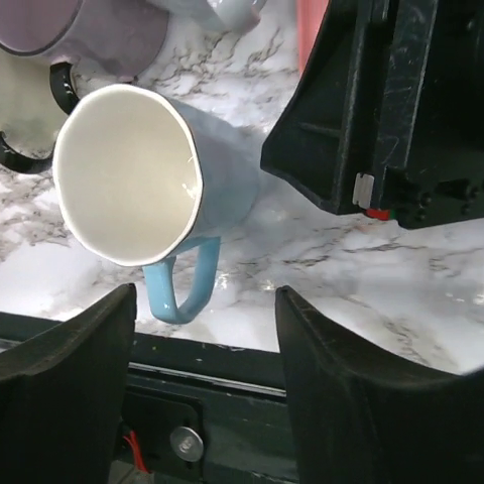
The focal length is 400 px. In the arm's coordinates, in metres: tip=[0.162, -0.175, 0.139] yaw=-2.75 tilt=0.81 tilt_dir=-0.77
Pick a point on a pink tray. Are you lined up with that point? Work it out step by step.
Pink tray: pixel (307, 29)
Spot straight below the gripper: (286, 248)
Error right in the image ≈ 0.012 m
Error up in the image ≈ 0.135 m
Image right, in the arm's axes = (cos(yaw), sin(yaw)) = (cos(-2.75), sin(-2.75)) = (-0.924, -0.382)
Image up, in the arm's axes = (-sin(yaw), cos(yaw)) = (0.382, -0.924)
Move = error right × image right + error up × image up = 0.012 × (-0.924, -0.382) + 0.135 × (0.382, -0.924) = (0.040, -0.129) m
Target = tip + move = (0.162, -0.175) + (0.040, -0.129) = (0.202, -0.304) m
Length of the move = √(0.040² + (-0.129)²) = 0.135 m
Lined up (within 0.02 m)? 0.135 ≥ 0.02, so no
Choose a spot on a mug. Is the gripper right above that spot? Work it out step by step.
Mug: pixel (145, 145)
Spot straight below the gripper: (286, 248)
Error right in the image ≈ -0.056 m
Error up in the image ≈ 0.062 m
Image right, in the arm's axes = (cos(yaw), sin(yaw)) = (cos(-2.75), sin(-2.75)) = (-0.924, -0.382)
Image up, in the arm's axes = (-sin(yaw), cos(yaw)) = (0.382, -0.924)
Move = error right × image right + error up × image up = -0.056 × (-0.924, -0.382) + 0.062 × (0.382, -0.924) = (0.075, -0.036) m
Target = tip + move = (0.162, -0.175) + (0.075, -0.036) = (0.237, -0.211) m
Length of the move = √(0.075² + (-0.036)²) = 0.083 m
Lined up (within 0.02 m)? 0.083 ≥ 0.02, so no
